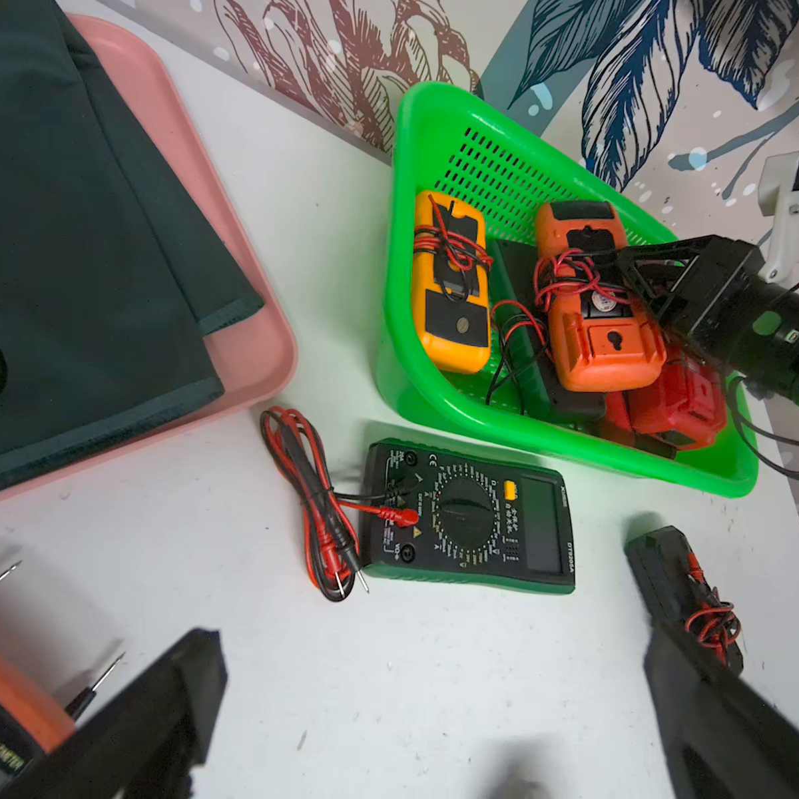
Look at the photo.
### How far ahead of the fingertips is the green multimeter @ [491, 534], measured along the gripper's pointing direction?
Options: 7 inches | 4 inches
7 inches

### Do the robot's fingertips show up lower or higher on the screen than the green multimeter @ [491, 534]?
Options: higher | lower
lower

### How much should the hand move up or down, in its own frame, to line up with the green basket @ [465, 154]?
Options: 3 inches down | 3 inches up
3 inches up

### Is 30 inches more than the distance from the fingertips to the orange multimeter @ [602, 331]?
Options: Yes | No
Yes

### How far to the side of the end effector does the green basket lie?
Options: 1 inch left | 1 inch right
1 inch right

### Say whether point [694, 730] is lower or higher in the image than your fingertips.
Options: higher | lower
lower

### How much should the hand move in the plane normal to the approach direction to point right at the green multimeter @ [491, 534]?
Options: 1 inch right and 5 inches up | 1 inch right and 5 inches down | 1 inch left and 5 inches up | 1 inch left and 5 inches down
1 inch right and 5 inches down

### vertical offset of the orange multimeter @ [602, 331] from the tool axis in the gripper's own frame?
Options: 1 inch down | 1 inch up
1 inch down

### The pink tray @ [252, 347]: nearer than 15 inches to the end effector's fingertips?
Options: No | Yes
Yes

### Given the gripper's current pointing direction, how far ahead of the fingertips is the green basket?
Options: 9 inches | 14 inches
14 inches

